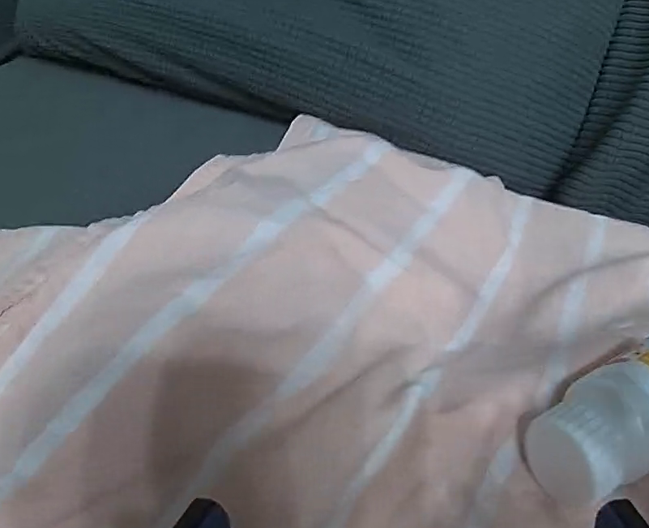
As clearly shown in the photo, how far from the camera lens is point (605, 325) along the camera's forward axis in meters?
0.238

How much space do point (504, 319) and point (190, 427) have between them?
0.590ft

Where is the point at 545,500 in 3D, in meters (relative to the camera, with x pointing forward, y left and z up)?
(0.167, -0.087, -0.092)

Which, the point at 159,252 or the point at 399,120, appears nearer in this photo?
the point at 159,252

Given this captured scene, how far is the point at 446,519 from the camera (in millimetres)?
160

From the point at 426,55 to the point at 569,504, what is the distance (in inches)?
11.12

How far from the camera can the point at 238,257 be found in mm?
204

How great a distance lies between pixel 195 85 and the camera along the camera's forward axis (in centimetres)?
38.6

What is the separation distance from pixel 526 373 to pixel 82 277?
19.7 centimetres

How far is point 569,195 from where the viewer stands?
323mm

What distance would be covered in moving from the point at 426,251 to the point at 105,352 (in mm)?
174

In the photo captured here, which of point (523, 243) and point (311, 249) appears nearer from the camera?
point (311, 249)

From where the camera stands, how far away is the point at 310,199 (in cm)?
25.4

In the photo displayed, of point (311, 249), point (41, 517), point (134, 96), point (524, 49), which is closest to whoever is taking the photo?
point (41, 517)

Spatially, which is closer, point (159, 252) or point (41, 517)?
point (41, 517)

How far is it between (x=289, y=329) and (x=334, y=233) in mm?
61

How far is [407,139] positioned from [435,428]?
21.1 cm

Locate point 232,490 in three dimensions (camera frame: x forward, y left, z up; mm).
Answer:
(144, 31, -69)

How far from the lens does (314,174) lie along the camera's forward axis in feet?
0.901

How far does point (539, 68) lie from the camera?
0.299 meters

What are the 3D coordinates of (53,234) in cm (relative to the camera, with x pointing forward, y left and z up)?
(23.1, 14.0, 2.2)

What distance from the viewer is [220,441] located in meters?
0.153

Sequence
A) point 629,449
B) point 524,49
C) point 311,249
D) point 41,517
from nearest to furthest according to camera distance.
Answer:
point 41,517 → point 629,449 → point 311,249 → point 524,49
